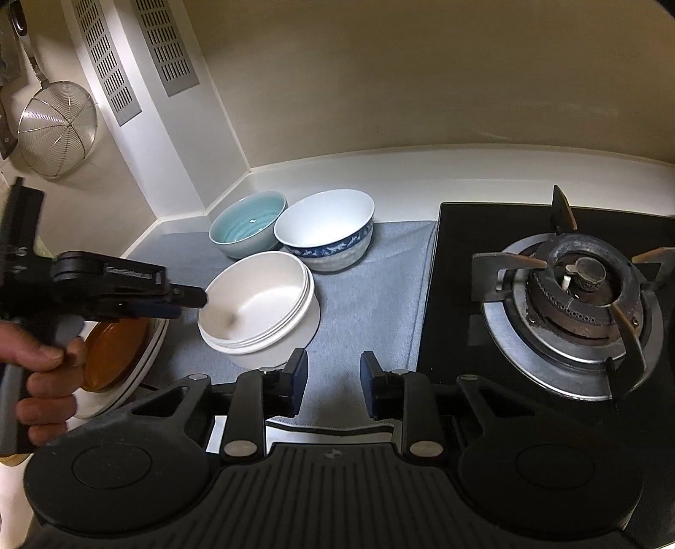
In camera coordinates, the spot at (368, 211) has a depth of 13.8 in.
Comparing the spot at (344, 123) with the spot at (306, 460), the nearer to the camera is the spot at (306, 460).
When the spot at (207, 176) and the spot at (251, 447) are compared by camera distance, the farther is the spot at (207, 176).
Between the spot at (386, 384) and the spot at (581, 257), the more distant from the lens is the spot at (581, 257).
